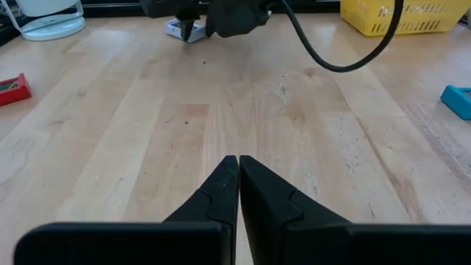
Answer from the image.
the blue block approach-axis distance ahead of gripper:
14 centimeters
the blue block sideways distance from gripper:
22 centimeters right
